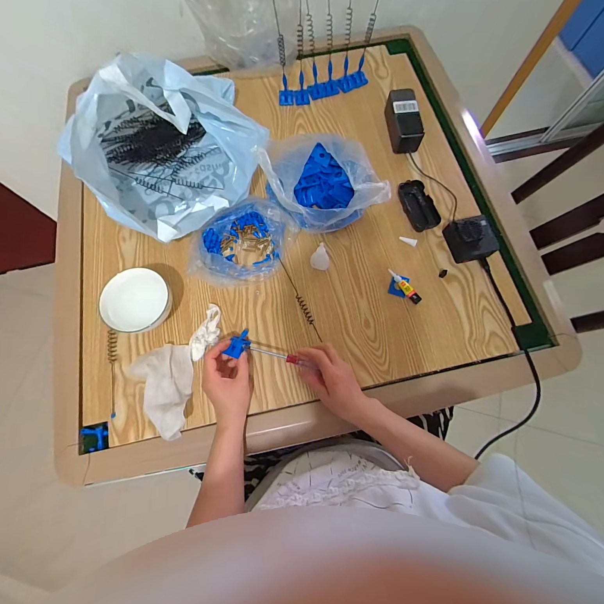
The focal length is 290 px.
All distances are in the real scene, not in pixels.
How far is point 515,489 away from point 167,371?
1.669ft

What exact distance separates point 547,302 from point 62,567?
2.096m

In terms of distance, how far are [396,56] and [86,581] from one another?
2299 millimetres

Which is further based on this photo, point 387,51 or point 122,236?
point 387,51

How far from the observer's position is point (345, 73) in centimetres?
68.2

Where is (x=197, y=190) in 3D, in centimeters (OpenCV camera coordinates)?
(-22.2, -23.5, 60.8)

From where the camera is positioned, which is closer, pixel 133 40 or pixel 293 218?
pixel 293 218

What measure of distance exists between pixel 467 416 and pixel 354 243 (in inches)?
53.20

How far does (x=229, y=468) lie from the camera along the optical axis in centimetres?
42.4

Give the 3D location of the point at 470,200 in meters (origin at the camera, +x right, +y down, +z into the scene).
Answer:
(0.351, -0.212, 0.601)

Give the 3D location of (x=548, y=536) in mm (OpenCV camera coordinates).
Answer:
(195, 185, 227)

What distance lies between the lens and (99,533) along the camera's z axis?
133.4cm

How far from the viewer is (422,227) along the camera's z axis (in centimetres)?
56.5

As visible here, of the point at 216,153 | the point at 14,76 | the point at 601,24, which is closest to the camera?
the point at 216,153

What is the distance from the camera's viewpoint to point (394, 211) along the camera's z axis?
0.580m

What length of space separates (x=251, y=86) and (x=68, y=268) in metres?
0.587

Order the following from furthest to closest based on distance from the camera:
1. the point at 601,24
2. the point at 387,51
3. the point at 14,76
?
the point at 601,24 > the point at 14,76 > the point at 387,51

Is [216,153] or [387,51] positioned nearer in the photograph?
[216,153]

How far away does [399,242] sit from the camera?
0.572 meters

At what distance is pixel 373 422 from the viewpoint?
1.406 ft

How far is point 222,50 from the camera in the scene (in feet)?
2.141

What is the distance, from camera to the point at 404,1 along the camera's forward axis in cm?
85.9

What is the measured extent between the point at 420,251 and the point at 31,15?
1203 millimetres
